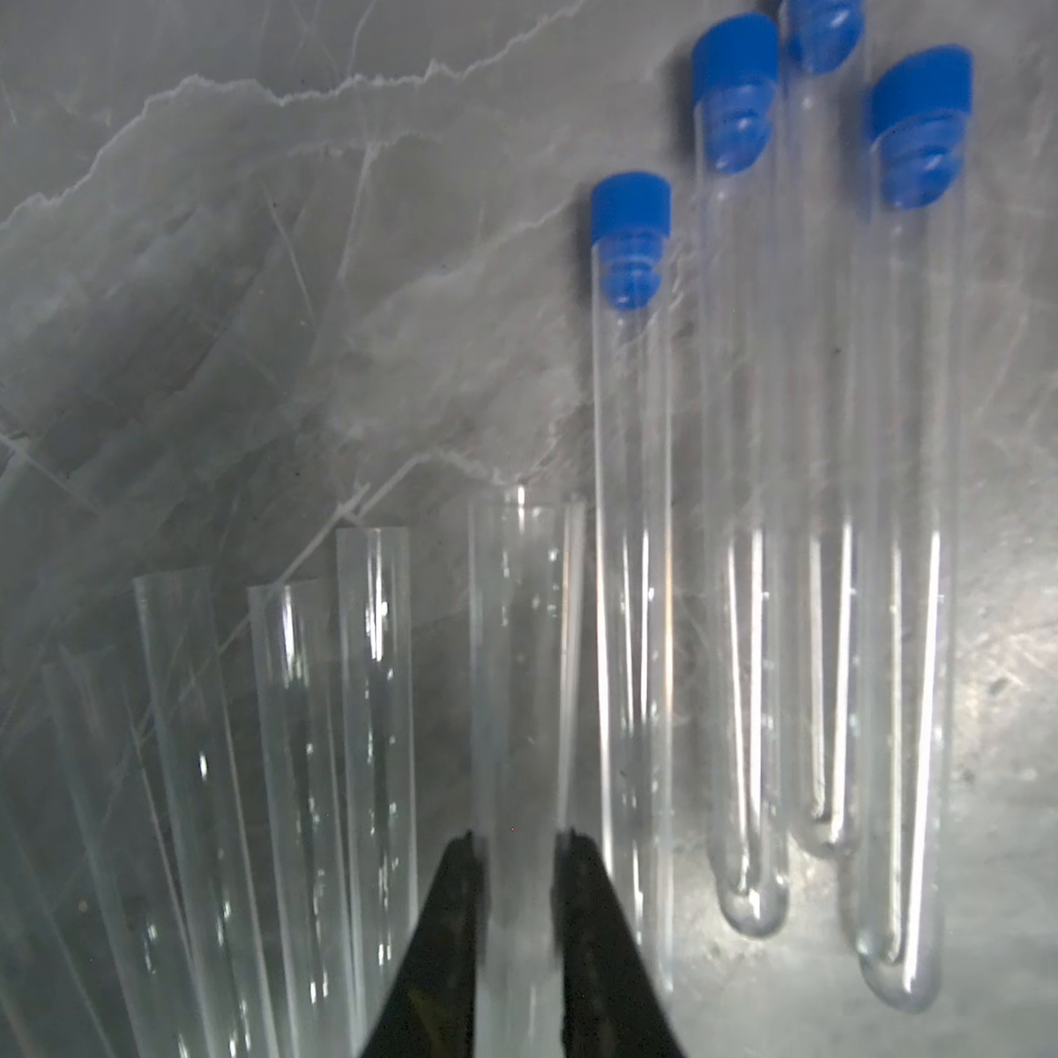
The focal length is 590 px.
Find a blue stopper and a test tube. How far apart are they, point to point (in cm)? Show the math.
Blue stopper: pixel (733, 63), depth ≈ 11.0 cm
Test tube: pixel (633, 196), depth ≈ 11.5 cm
Difference in the image plane ≈ 2.7 cm
Depth difference = 11.5 - 11.0 = 0.5 cm
Total distance = √(difference in the image plane² + depth difference²) = √(2.7² + 0.5²) = 2.7 cm
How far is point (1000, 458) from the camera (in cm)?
11.2
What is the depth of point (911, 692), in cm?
11.6
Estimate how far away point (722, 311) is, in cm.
12.1
